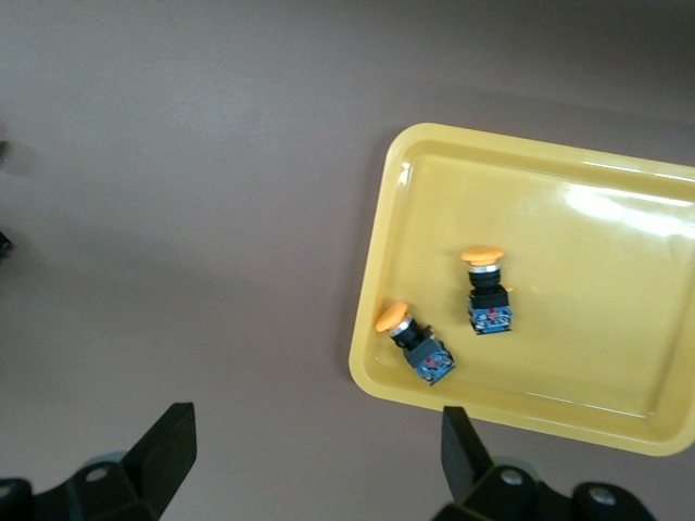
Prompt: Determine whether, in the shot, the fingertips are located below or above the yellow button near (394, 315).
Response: Below.

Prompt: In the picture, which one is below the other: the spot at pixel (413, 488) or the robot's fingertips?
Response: The spot at pixel (413, 488).

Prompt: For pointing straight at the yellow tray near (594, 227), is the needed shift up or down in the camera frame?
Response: Up.

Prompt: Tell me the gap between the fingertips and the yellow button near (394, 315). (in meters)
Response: 0.238m.

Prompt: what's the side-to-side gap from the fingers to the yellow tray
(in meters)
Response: Right 0.243m.

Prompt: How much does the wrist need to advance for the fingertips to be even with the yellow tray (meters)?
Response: 0.237m.

